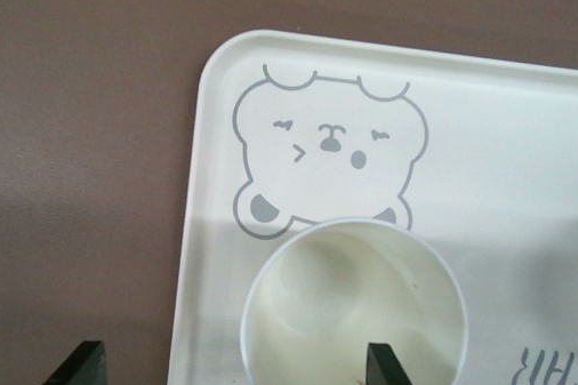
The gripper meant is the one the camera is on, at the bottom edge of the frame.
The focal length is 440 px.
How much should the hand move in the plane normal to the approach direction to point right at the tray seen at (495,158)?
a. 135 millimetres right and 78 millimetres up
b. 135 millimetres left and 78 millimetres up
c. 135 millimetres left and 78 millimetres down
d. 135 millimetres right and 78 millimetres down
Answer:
a. 135 millimetres right and 78 millimetres up
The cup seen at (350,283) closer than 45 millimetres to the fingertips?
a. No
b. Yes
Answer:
a. No
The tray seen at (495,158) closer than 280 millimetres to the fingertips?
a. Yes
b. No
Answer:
a. Yes
